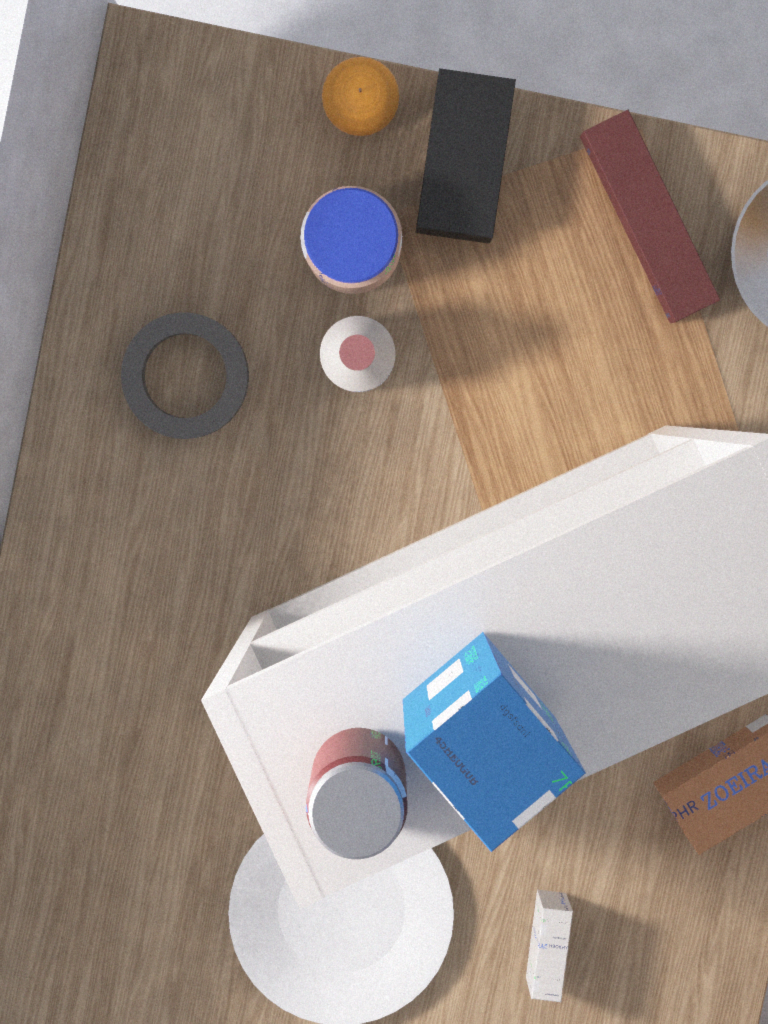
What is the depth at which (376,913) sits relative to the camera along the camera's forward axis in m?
1.868

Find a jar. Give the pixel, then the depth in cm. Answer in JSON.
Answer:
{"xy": [357, 793], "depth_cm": 120.7}

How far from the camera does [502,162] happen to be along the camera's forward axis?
177.0 cm

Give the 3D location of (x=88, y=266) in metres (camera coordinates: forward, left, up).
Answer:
(1.839, 0.268, 0.222)

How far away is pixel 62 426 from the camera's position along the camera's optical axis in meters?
1.847

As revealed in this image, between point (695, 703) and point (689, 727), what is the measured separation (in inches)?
0.65

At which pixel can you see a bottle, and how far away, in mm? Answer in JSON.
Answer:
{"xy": [357, 354], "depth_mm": 1698}

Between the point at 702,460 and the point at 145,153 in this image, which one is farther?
the point at 145,153

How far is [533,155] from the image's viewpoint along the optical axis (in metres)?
1.834

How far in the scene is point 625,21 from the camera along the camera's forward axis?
252.8 centimetres

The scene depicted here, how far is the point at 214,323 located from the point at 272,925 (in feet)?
1.814

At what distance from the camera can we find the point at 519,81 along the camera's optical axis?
8.308ft

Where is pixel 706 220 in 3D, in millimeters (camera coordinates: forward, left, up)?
(1837, -292, 264)

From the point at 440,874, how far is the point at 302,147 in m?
0.671

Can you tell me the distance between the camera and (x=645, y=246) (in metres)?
1.800

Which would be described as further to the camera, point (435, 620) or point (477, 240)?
point (477, 240)

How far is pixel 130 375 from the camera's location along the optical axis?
5.973ft

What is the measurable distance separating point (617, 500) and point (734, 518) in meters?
0.255
